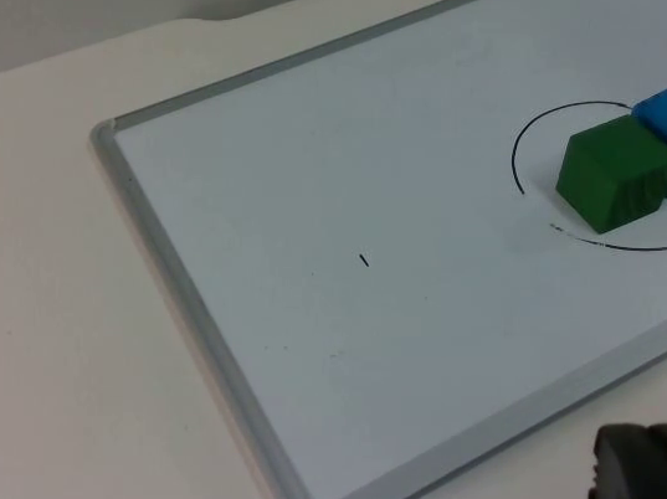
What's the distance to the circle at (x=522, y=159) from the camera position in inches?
22.2
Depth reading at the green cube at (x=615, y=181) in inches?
18.6
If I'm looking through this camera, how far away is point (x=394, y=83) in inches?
25.0
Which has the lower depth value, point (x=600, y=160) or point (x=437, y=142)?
point (x=600, y=160)
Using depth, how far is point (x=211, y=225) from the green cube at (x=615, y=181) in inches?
10.6
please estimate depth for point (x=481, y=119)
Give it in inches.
23.5
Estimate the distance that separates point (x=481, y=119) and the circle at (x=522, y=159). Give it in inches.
2.1
